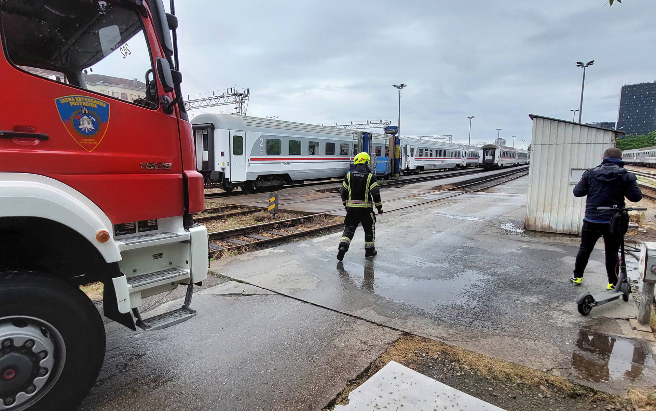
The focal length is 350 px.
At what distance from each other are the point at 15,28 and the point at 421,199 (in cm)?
1409

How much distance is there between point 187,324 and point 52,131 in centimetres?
236

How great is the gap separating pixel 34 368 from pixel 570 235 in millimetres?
9249

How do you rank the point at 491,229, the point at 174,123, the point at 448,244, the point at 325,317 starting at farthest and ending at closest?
the point at 491,229
the point at 448,244
the point at 325,317
the point at 174,123

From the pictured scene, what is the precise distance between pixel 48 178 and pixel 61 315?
0.85 meters

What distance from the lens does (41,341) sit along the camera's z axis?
2.14 metres

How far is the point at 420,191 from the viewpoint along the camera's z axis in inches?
709

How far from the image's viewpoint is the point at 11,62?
85.3 inches

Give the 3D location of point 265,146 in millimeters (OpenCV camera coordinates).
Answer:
(-3004, -2832, 17000)

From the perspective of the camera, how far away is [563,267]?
19.0ft

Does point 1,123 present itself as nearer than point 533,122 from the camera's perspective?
Yes

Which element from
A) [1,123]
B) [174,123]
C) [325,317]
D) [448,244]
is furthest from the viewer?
[448,244]

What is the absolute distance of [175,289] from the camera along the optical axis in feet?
15.5

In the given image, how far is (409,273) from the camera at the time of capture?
5.56m

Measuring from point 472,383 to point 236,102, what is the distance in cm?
3574

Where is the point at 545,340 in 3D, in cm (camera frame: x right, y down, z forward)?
(215, 134, 351)

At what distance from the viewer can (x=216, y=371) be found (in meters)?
2.97

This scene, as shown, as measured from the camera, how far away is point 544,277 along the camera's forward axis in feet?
17.6

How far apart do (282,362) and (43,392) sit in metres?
1.64

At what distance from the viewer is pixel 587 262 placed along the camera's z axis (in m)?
5.81

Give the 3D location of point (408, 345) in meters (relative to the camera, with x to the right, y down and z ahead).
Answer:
(0.76, 1.34, 3.38)

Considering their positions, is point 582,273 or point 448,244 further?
point 448,244
